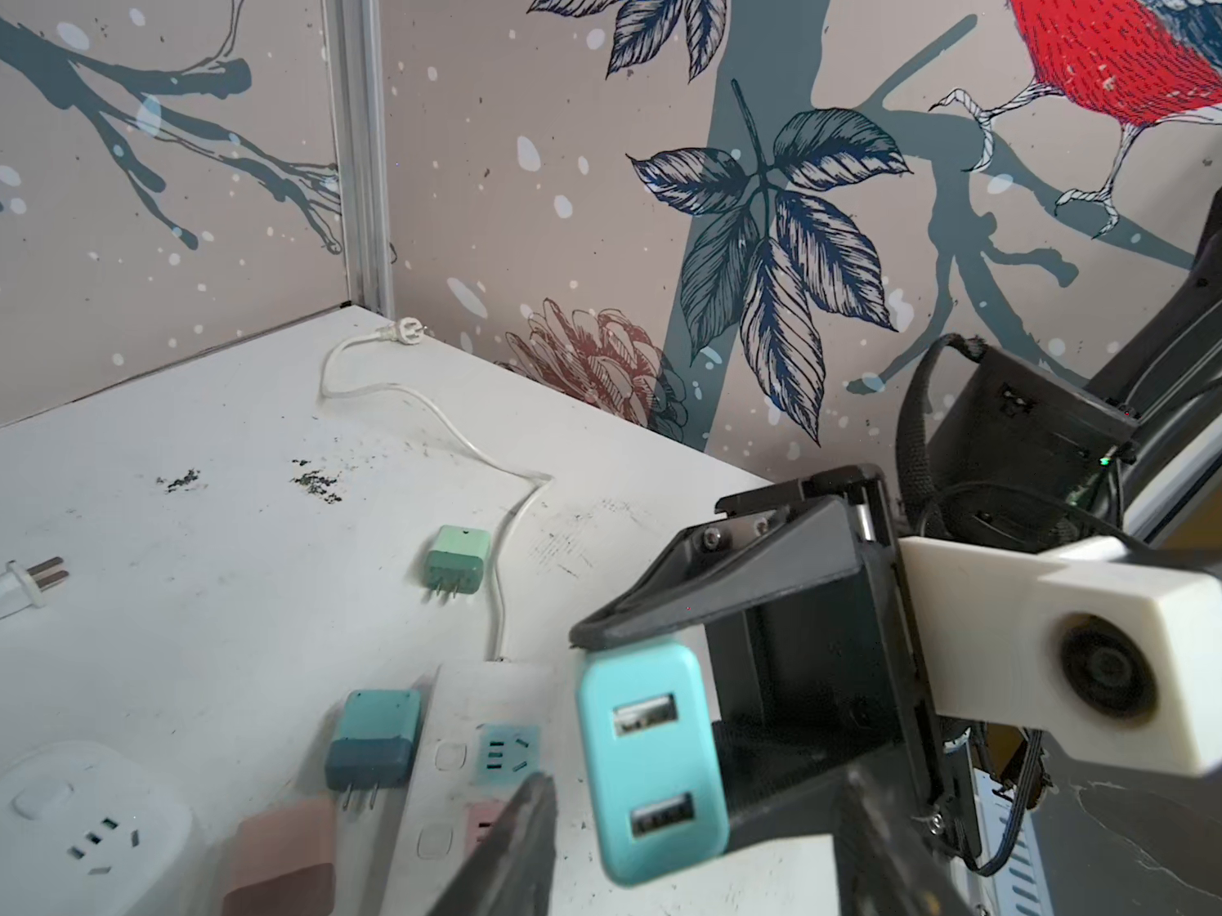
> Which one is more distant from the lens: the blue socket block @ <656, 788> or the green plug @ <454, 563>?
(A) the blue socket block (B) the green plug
(B) the green plug
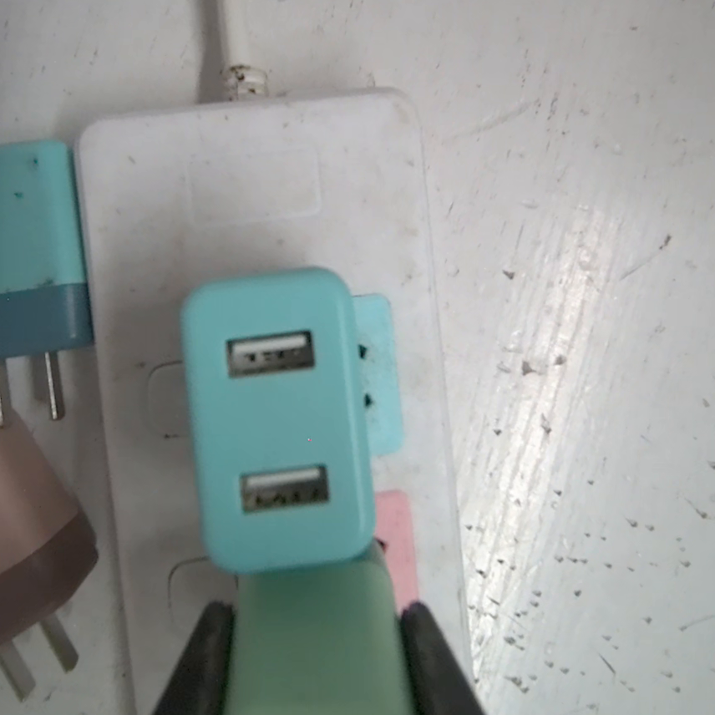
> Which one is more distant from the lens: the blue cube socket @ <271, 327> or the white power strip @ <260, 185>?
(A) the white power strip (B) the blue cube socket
(A) the white power strip
